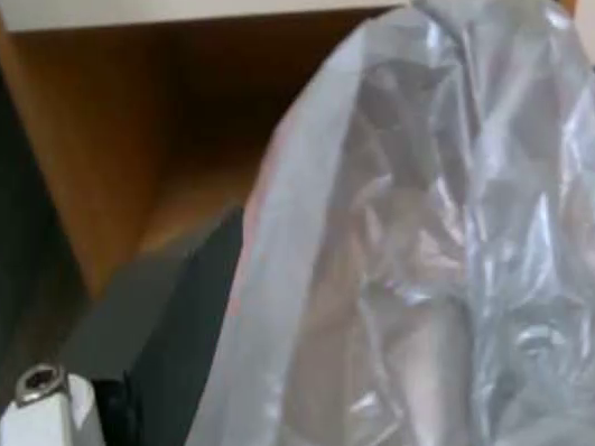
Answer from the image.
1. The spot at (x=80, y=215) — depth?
The spot at (x=80, y=215) sits about 19.0 in away.
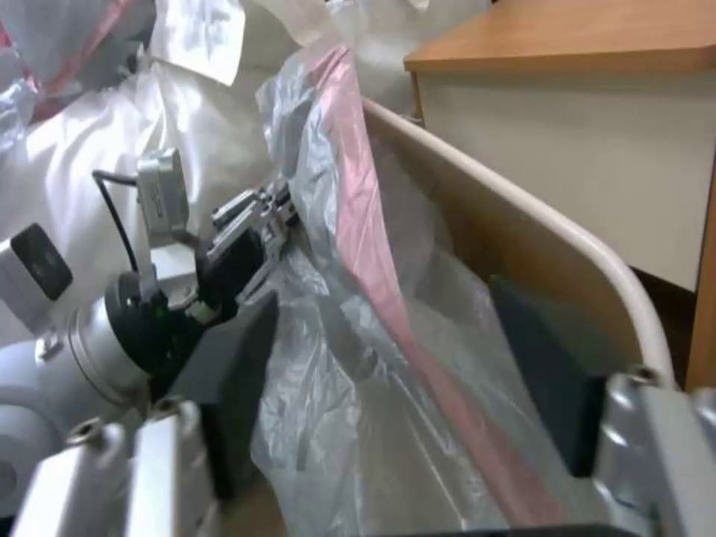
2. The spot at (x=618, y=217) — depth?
The spot at (x=618, y=217) sits about 13.7 in away.
